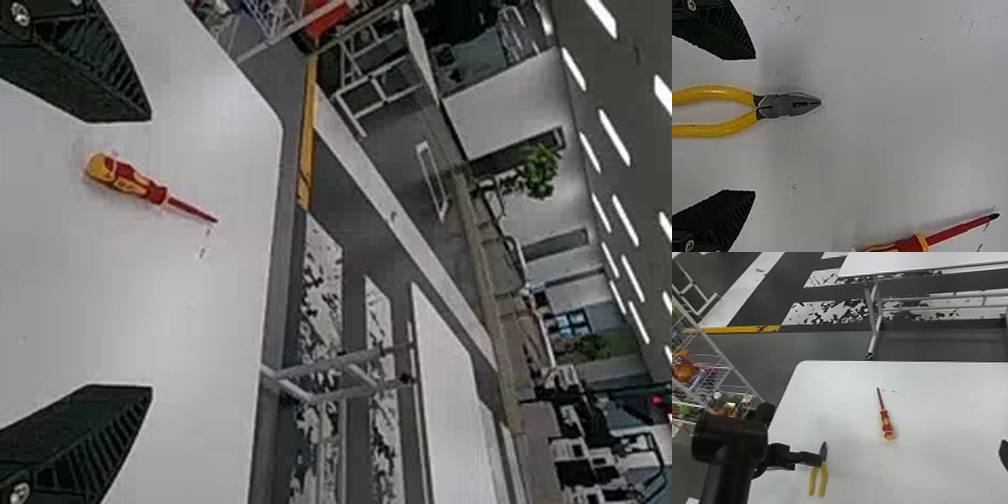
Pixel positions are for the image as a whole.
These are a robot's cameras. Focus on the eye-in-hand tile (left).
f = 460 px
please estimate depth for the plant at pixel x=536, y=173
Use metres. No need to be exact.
about 8.21 metres

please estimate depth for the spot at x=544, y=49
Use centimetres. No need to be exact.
about 758 centimetres

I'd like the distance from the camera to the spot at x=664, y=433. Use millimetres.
about 9014 millimetres

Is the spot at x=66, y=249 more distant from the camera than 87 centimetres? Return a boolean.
false

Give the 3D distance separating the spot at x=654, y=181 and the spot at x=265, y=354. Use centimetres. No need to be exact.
about 627 centimetres

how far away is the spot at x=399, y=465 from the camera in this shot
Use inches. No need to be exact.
about 104 inches

